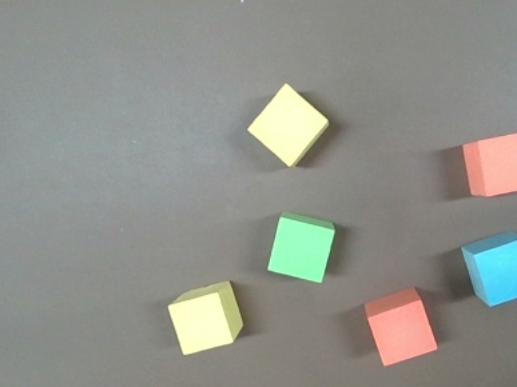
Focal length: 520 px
Please report the distance between the lens and the light blue block seen at column 501, row 270. Give it in centimeters. A rough figure will do. Digits only.
56
Would a 4 cm slot accommodate the green block seen at column 303, row 247 widthwise? Write 1 for yes and 0 for no.
0
distance the green block seen at column 303, row 247 and the brown table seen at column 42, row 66
Give it in centimeters. A rough figure will do. Digits only.
38
